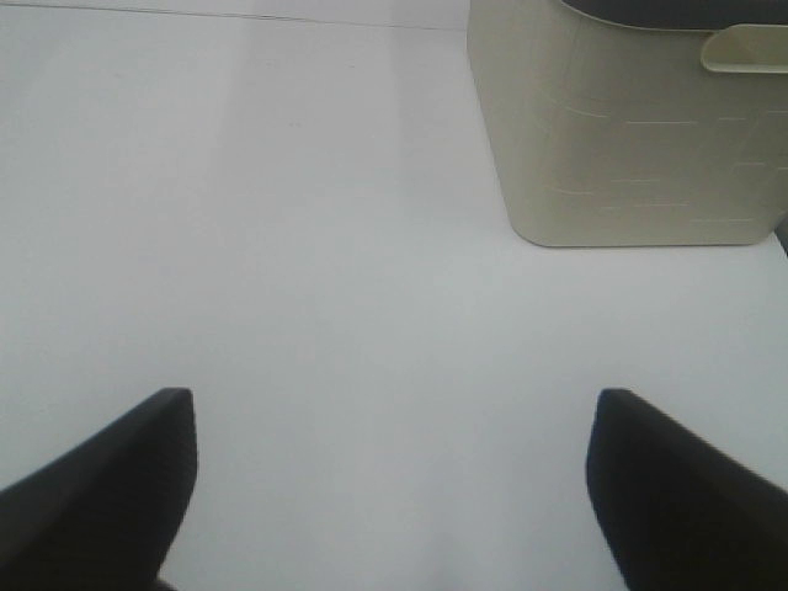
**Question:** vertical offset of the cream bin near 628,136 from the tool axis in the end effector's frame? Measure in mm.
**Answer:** 13 mm up

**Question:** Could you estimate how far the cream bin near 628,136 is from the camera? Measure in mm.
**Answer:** 397 mm

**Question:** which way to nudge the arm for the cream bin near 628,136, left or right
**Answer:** right

